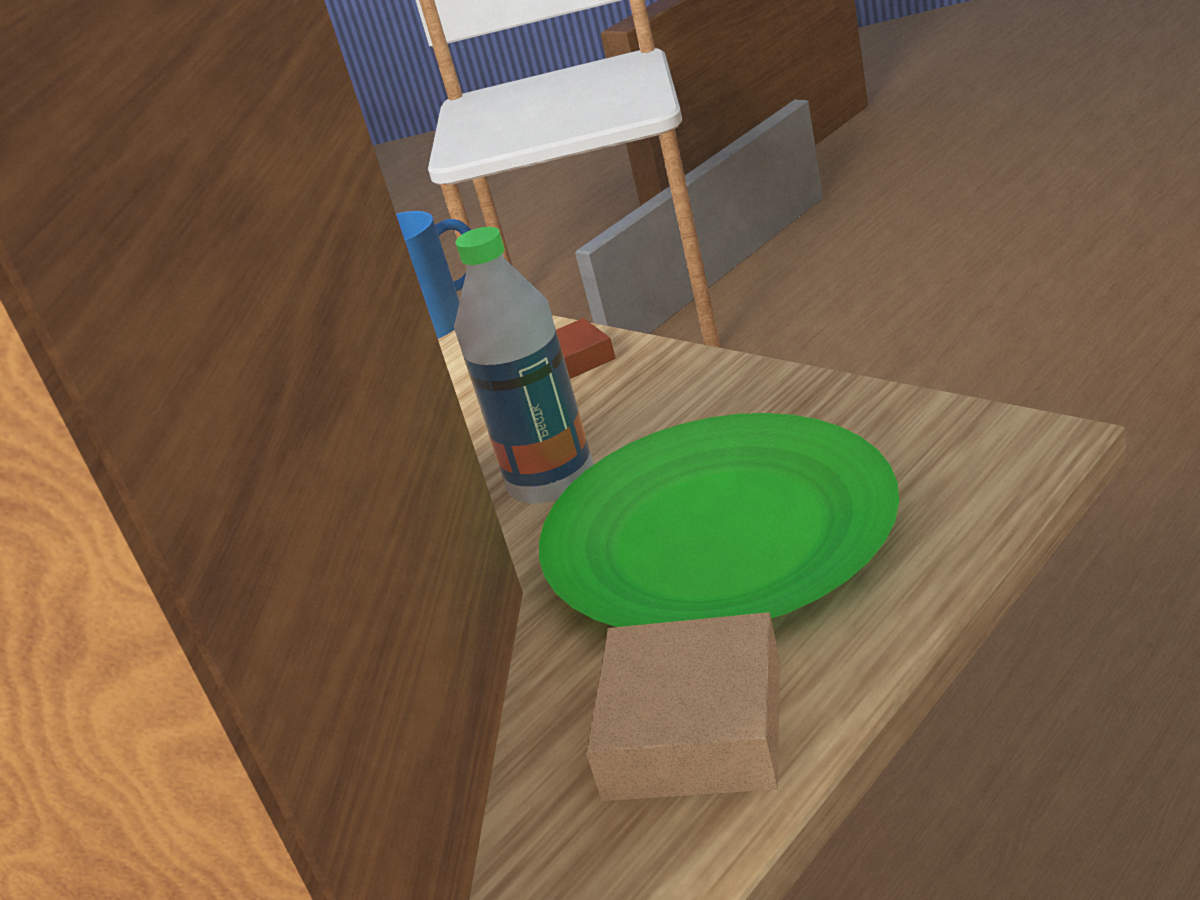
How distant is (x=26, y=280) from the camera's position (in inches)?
15.18

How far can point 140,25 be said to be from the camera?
480mm

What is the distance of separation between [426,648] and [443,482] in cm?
10.9

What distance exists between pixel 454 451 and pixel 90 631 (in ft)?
1.155

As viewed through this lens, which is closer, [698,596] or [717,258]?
[698,596]

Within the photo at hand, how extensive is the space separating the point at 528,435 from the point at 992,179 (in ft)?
7.075

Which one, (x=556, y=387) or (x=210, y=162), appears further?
(x=556, y=387)

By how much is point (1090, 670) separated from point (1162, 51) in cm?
213.3

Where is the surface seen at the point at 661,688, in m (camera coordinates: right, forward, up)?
(0.033, 0.721, -0.127)

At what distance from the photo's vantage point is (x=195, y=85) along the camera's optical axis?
517 millimetres

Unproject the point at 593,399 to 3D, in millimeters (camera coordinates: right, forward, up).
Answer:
(-5, 1076, 40)

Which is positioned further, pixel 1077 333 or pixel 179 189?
pixel 1077 333

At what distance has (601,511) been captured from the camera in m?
0.923

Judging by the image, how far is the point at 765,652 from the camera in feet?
2.380

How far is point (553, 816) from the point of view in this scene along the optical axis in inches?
28.10

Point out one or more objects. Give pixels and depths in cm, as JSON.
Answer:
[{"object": "box", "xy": [687, 709], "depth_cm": 70.3}, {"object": "plate", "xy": [719, 520], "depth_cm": 89.3}]

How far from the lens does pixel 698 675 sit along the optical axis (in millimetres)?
722

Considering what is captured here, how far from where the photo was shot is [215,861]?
503mm
